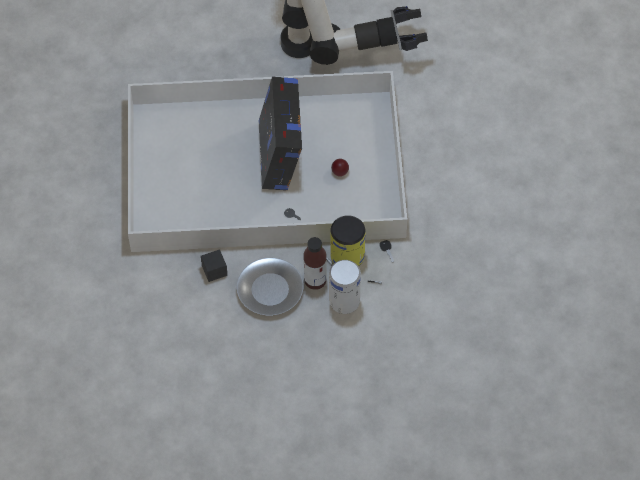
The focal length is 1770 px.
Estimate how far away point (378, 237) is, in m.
3.850
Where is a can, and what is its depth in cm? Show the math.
Position in the image: (348, 239)
Edges: (348, 215), (348, 259)
Size in pixels = 259 − 215 = 44 px
Physical size ≈ 9.4 cm
Distance = focal length × physical size / size in pixels = 1770 × 9.4 / 44 = 378.1 cm
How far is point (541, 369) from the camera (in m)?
3.686
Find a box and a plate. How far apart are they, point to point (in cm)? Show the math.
Box: at (280, 133), depth ≈ 379.5 cm
Plate: at (270, 286), depth ≈ 379.1 cm
Difference in the image plane ≈ 32.9 cm
Depth difference = 379.5 − 379.1 = 0.4 cm
Straight-line distance = √(difference in the image plane² + depth difference²) = √(32.9² + 0.4²) = 32.9 cm
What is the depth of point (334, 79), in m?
4.011
